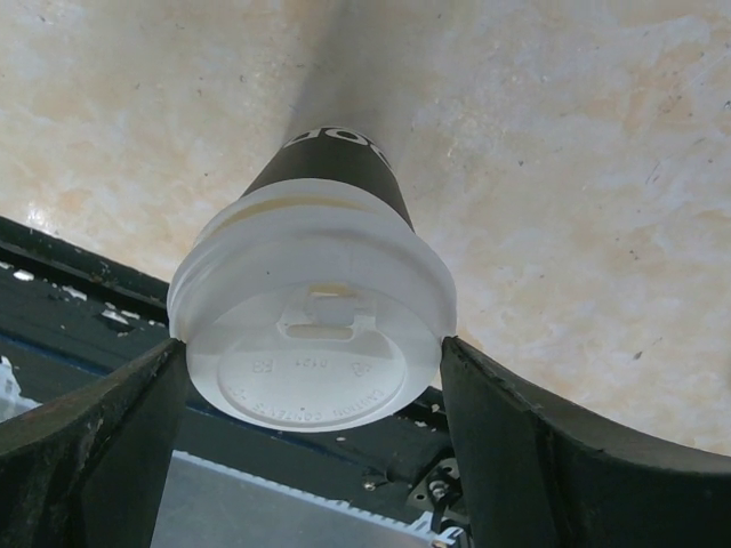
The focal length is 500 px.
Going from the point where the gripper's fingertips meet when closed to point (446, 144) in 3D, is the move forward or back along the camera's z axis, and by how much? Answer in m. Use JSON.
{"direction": "forward", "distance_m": 0.101}

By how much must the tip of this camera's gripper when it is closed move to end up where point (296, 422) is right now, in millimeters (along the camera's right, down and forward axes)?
(-8, 29, 17)

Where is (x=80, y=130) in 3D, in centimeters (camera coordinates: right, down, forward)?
(-14.7, -7.4, 24.4)

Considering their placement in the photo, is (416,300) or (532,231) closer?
(416,300)

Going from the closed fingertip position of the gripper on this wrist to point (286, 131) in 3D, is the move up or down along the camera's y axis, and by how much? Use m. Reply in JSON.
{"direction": "up", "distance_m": 0.093}

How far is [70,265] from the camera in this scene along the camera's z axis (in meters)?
0.29

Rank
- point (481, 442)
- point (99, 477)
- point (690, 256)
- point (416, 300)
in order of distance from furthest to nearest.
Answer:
point (690, 256) > point (416, 300) > point (481, 442) > point (99, 477)

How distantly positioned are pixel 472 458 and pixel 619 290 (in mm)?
218

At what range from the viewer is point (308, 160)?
183 mm

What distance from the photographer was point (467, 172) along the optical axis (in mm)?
258

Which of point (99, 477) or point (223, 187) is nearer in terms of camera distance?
point (99, 477)

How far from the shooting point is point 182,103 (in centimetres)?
23.7

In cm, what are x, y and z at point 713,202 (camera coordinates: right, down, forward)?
(17.9, -3.7, 26.6)

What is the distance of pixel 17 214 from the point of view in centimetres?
27.1

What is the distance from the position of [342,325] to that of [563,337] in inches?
8.76

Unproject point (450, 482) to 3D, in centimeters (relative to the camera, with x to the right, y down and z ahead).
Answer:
(6.6, 16.3, 38.9)

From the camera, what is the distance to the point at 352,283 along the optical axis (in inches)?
5.12

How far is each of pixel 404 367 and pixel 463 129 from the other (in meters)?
0.14

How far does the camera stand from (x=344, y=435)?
1.211ft

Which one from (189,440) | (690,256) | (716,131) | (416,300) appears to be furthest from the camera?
(189,440)

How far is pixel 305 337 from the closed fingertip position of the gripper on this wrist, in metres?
0.008

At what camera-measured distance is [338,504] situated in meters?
0.41

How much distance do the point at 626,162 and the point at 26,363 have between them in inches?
15.45

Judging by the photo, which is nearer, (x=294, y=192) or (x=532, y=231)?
(x=294, y=192)

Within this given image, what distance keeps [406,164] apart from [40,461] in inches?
8.55

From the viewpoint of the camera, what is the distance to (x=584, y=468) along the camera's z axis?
0.230 ft

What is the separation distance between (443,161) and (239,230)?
0.15 m
